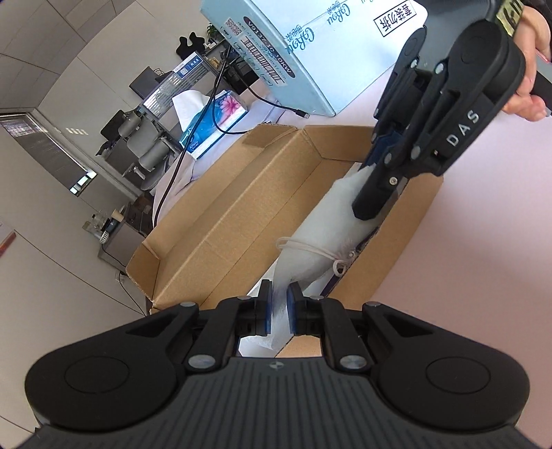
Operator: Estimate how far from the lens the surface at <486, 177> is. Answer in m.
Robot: The surface at <486, 177> sits about 0.155 m away.
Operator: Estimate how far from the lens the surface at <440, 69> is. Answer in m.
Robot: The surface at <440, 69> sits about 0.102 m away.
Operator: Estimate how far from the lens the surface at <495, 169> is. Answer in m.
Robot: The surface at <495, 169> sits about 0.152 m away.
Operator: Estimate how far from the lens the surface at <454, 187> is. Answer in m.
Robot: The surface at <454, 187> sits about 0.172 m away.
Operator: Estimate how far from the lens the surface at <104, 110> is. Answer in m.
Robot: The surface at <104, 110> sits about 2.852 m away.
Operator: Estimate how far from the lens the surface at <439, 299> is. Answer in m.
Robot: The surface at <439, 299> sits about 0.137 m away.
